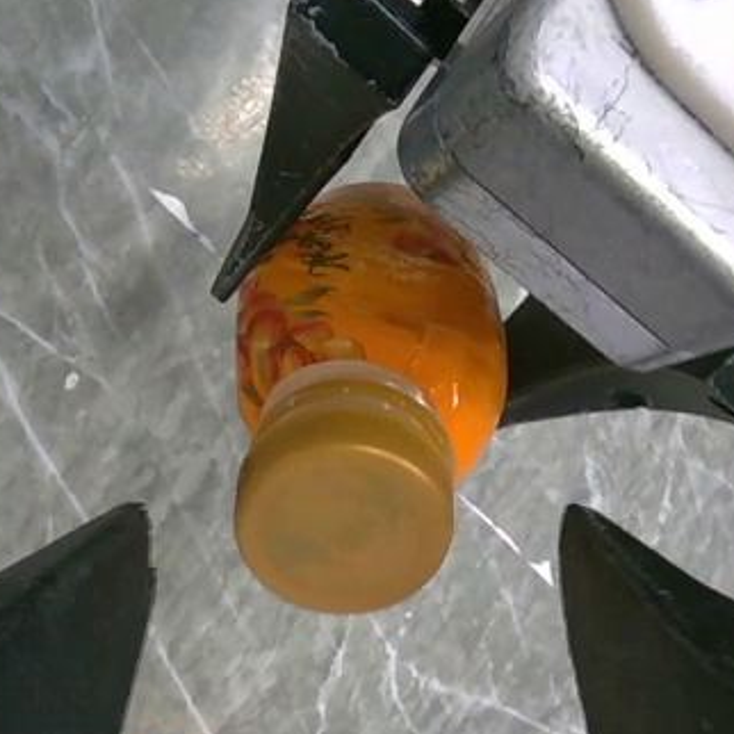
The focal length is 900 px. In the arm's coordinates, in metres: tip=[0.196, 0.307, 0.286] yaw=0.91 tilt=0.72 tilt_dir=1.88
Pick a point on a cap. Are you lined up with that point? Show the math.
Cap: at (345, 491)
Spot straight below the gripper: (332, 509)
Error right in the image ≈ 0.003 m
Error up in the image ≈ 0.003 m
Image right, in the arm's axes = (cos(yaw), sin(yaw)) = (cos(0.91), sin(0.91)) = (0.614, 0.790)
Image up, in the arm's axes = (-sin(yaw), cos(yaw)) = (-0.790, 0.614)
Move = error right * image right + error up * image up = 0.003 * (0.614, 0.790) + 0.003 * (-0.790, 0.614) = (-0.001, 0.004) m
Target = tip + move = (0.196, 0.307) + (-0.001, 0.004) = (0.195, 0.311) m
Distance to move = sqrt((-0.001)^2 + 0.004^2) = 0.004 m
Lined up (within 0.02 m)? 0.004 < 0.02, so yes
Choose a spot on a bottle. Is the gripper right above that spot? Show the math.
Bottle: at (370, 329)
Spot straight below the gripper: (332, 509)
Error right in the image ≈ 0.022 m
Error up in the image ≈ 0.024 m
Image right, in the arm's axes = (cos(yaw), sin(yaw)) = (cos(0.91), sin(0.91)) = (0.614, 0.790)
Image up, in the arm's axes = (-sin(yaw), cos(yaw)) = (-0.790, 0.614)
Move = error right * image right + error up * image up = 0.022 * (0.614, 0.790) + 0.024 * (-0.790, 0.614) = (-0.005, 0.032) m
Target = tip + move = (0.196, 0.307) + (-0.005, 0.032) = (0.191, 0.339) m
Distance to move = sqrt((-0.005)^2 + 0.032^2) = 0.032 m
Lined up (within 0.02 m)? 0.032 >= 0.02, so no
